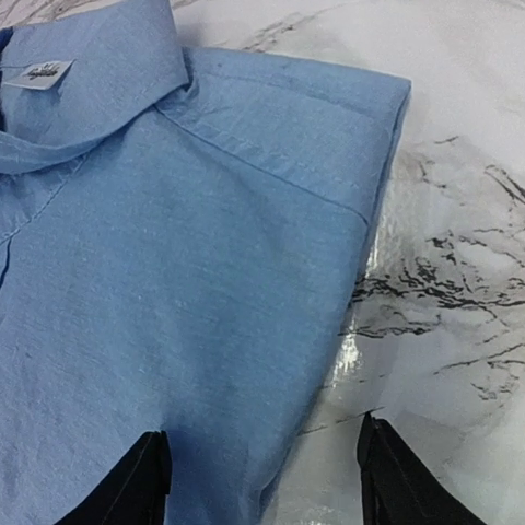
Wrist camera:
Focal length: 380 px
Suppose a check flags an error unless the collar near (123, 48) sits right of the gripper from the camera's view. Would the check pass?
Options: no | yes
no
To slide the collar near (123, 48) away from the centre of the photo, which side of it should I push, right or left?
Options: right | left
right
